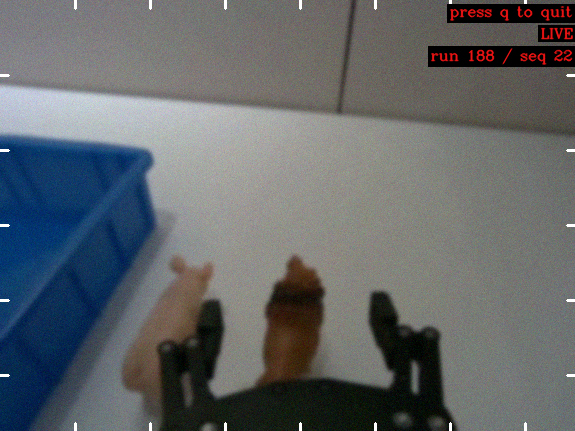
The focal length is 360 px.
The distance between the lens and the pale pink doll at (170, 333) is 0.195 metres.
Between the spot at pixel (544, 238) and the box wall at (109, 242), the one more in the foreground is the box wall at (109, 242).
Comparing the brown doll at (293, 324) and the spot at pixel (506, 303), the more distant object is the spot at pixel (506, 303).
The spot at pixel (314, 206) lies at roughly 0.363 metres from the camera.
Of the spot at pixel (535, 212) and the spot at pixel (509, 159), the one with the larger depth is the spot at pixel (509, 159).
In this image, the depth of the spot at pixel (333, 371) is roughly 0.233 metres.
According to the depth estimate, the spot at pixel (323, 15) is 0.452 metres from the camera.
